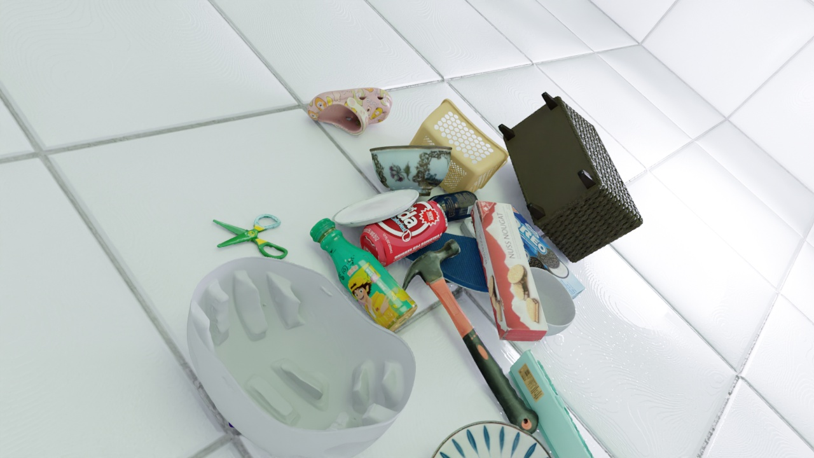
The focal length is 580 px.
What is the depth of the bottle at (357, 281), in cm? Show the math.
Edge pixels: (316, 223), (404, 323)
Actual size ~ 21.4 cm
Size in pixels = sqrt((404 - 316)**2 + (323 - 223)**2) = 133 px
Depth = focal length * actual size / size in pixels = 580 * 21.4 / 133 = 93.3 cm
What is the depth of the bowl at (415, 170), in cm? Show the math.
Edge pixels: (371, 157), (451, 159)
Actual size ~ 15.4 cm
Size in pixels = sqrt((451 - 371)**2 + (159 - 157)**2) = 80 px
Depth = focal length * actual size / size in pixels = 580 * 15.4 / 80 = 111.7 cm
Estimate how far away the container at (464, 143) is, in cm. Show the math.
Edge pixels: (422, 122), (488, 181)
Actual size ~ 19.0 cm
Size in pixels = sqrt((488 - 422)**2 + (181 - 122)**2) = 89 px
Depth = focal length * actual size / size in pixels = 580 * 19.0 / 89 = 123.8 cm
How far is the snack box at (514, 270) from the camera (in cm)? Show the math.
Edge pixels: (490, 201), (526, 341)
Actual size ~ 24.9 cm
Size in pixels = sqrt((526 - 490)**2 + (341 - 201)**2) = 145 px
Depth = focal length * actual size / size in pixels = 580 * 24.9 / 145 = 99.6 cm
